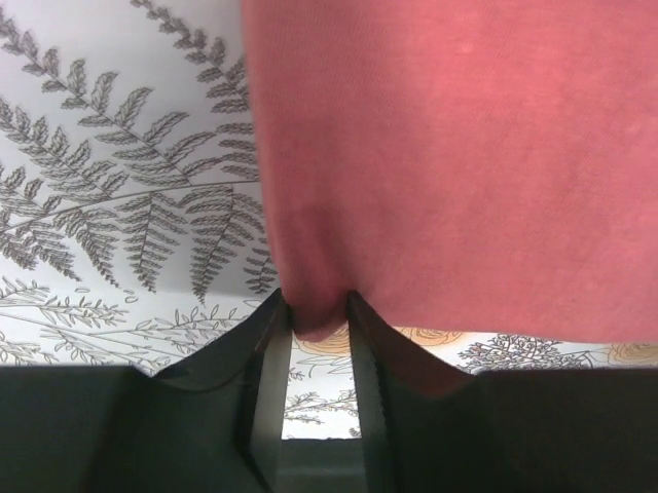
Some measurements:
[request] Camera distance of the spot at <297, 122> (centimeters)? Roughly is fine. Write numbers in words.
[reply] Ten centimetres
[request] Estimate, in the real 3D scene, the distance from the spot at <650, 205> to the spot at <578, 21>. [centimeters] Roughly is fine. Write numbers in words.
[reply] Six centimetres
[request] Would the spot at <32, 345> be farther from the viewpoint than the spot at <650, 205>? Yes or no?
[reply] Yes
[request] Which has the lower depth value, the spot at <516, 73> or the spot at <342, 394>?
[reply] The spot at <516, 73>
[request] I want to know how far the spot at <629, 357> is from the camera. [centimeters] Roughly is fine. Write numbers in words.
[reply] Nineteen centimetres
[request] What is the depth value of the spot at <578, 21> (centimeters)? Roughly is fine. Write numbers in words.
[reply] Eight centimetres
